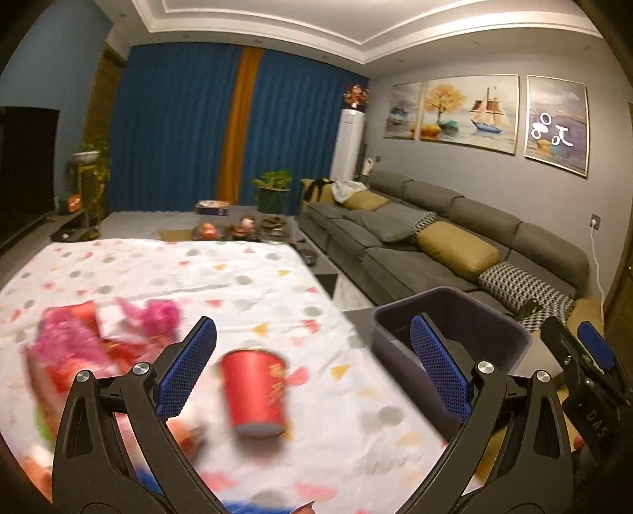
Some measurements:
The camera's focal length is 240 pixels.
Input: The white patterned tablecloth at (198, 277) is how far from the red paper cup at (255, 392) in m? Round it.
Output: 0.3
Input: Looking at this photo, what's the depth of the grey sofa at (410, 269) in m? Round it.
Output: 1.4
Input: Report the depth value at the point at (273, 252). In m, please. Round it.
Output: 0.6
